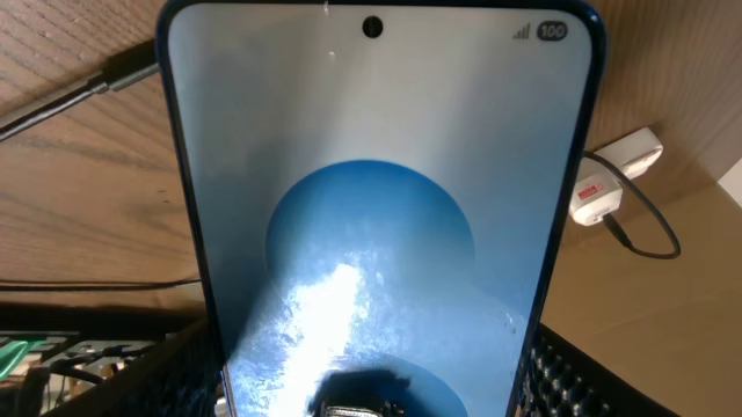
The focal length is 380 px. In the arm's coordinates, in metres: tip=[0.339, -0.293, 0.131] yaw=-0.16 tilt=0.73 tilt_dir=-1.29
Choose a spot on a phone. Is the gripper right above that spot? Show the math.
Phone: pixel (379, 117)
Going straight down, the gripper lands at: (370, 341)
Error right in the image ≈ 0.013 m
Error up in the image ≈ 0.047 m
Image right, in the arm's axes = (cos(yaw), sin(yaw)) = (cos(-0.16), sin(-0.16)) = (0.987, -0.159)
Image up, in the arm's axes = (-sin(yaw), cos(yaw)) = (0.159, 0.987)
Move = error right × image right + error up × image up = 0.013 × (0.987, -0.159) + 0.047 × (0.159, 0.987) = (0.020, 0.044) m
Target = tip + move = (0.339, -0.293) + (0.020, 0.044) = (0.359, -0.249) m
Distance to move = √(0.020² + 0.044²) = 0.048 m
Lined up (within 0.02 m)? 0.048 ≥ 0.02, so no
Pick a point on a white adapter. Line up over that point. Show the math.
White adapter: pixel (632, 152)
Going straight down, the gripper lands at: (370, 341)
Error right in the image ≈ 0.315 m
Error up in the image ≈ -0.205 m (measured parallel to the ground, though from here the point appears above the landing spot)
Image right, in the arm's axes = (cos(yaw), sin(yaw)) = (cos(-0.16), sin(-0.16)) = (0.987, -0.159)
Image up, in the arm's axes = (-sin(yaw), cos(yaw)) = (0.159, 0.987)
Move = error right × image right + error up × image up = 0.315 × (0.987, -0.159) + (-0.205) × (0.159, 0.987) = (0.278, -0.252) m
Target = tip + move = (0.339, -0.293) + (0.278, -0.252) = (0.617, -0.545) m
Distance to move = √(0.278² + (-0.252)²) = 0.375 m
Already lined up (within 0.02 m)? 0.375 ≥ 0.02, so no
